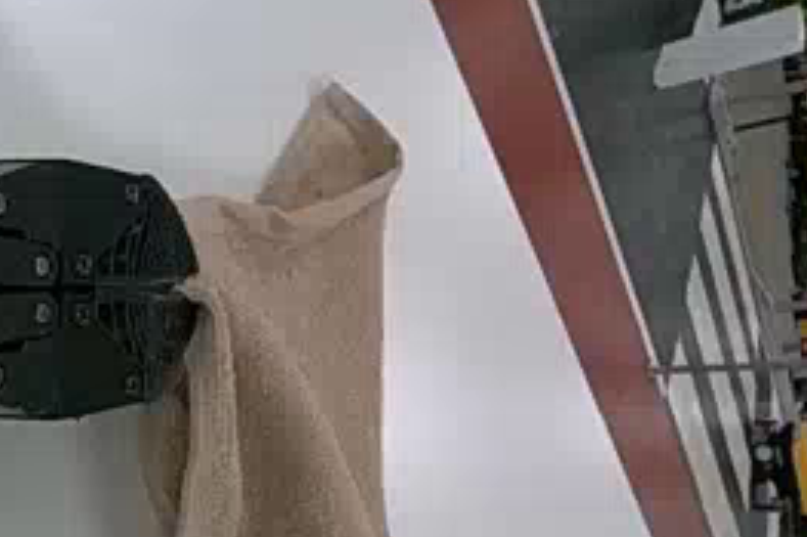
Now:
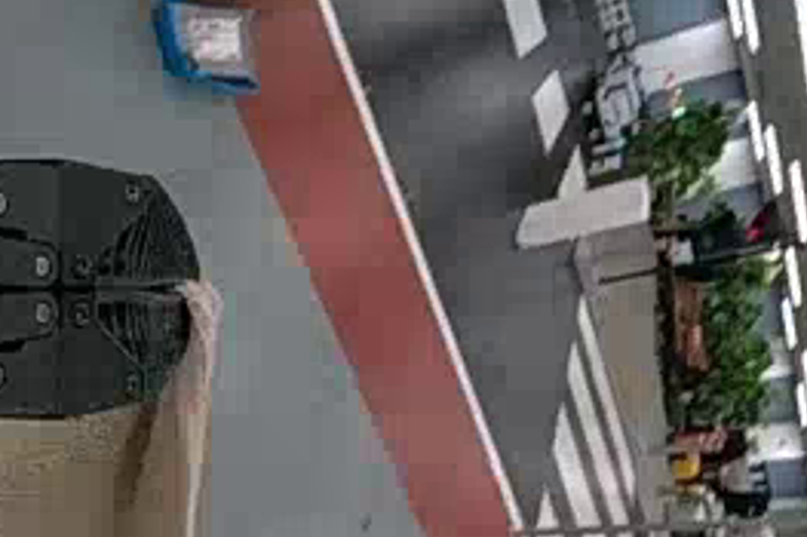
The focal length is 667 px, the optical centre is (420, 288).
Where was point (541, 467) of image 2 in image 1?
[675, 313]
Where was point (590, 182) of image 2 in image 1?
[726, 19]
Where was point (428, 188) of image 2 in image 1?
[568, 21]
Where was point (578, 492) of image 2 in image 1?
[708, 340]
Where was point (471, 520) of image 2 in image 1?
[612, 354]
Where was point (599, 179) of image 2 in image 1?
[736, 15]
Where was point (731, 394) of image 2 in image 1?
out of view
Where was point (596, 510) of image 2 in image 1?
[724, 360]
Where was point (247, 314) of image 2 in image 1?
hidden
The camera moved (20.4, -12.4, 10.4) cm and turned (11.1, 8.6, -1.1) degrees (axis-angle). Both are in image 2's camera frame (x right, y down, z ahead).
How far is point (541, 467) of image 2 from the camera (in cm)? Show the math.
Match in image 1: (675, 313)
Lens distortion: small
With the camera's turn undone = (675, 313) rotated by (-11.1, -8.6, 1.1) degrees = (569, 445)
Disparity in x = 569 − 541 = 28 px
Pixels from centre = 569 − 420 = 149 px
Depth = (focal length × move right − pixels from centre × move ahead) / disparity = (667 × 20.4 − 149 × 10.4) / 28 = (13606.8 − 1549.6) / 28 = 12057.2 / 28 = 430.6 cm
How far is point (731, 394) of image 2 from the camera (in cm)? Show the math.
Match in image 1: out of view, so can't triangulate
Depth by eye ≈ 995.0 cm
